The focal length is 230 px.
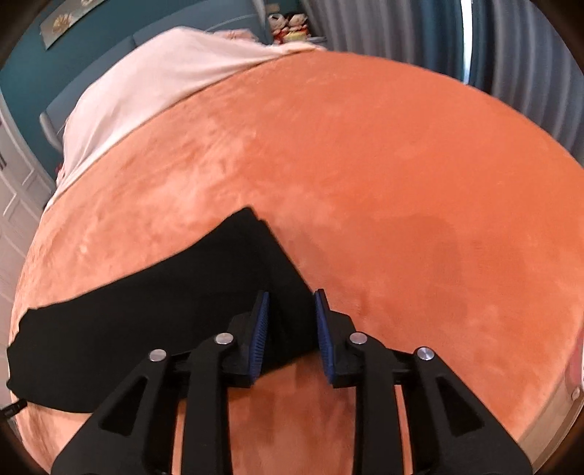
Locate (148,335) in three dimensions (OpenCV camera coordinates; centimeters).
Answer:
(-11.4, 7.7, 13.8)

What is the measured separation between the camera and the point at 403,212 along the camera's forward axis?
0.165m

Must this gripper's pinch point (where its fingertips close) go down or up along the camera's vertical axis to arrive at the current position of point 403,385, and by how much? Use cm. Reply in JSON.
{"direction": "down", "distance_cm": 2.0}

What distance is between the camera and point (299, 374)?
0.115 meters

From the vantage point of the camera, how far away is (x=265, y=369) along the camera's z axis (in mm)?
119

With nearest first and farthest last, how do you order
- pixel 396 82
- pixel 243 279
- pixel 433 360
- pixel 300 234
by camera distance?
pixel 433 360 < pixel 243 279 < pixel 300 234 < pixel 396 82

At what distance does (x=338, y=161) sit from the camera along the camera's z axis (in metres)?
0.219

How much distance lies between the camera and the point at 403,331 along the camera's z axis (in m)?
0.116

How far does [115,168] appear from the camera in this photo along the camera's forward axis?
46.4 centimetres

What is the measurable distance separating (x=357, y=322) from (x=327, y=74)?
0.548 m

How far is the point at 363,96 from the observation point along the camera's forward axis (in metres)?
0.312

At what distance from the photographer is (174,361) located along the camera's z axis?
0.067m

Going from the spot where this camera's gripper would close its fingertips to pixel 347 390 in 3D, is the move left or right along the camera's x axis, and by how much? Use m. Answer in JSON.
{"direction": "right", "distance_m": 0.030}

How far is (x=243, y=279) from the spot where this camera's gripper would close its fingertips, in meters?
0.043

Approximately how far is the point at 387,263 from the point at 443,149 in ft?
0.554

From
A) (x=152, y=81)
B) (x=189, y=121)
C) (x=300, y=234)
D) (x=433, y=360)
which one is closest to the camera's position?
(x=433, y=360)

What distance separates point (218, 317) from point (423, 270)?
0.476ft

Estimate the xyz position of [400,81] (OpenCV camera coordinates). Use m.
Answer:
(0.225, -0.326, 0.342)

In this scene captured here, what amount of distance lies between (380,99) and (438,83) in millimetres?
211

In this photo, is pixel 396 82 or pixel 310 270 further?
pixel 396 82

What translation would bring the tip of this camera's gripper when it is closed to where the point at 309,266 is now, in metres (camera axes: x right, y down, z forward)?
(0.011, -0.016, 0.030)

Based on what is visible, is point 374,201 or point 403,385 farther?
point 374,201

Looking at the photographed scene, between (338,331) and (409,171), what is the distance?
0.569 ft

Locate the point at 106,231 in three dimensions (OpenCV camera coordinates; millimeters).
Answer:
(-319, -11, 284)

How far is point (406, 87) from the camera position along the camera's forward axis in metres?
0.318

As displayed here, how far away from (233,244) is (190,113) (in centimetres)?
54.7

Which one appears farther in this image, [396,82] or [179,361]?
[396,82]
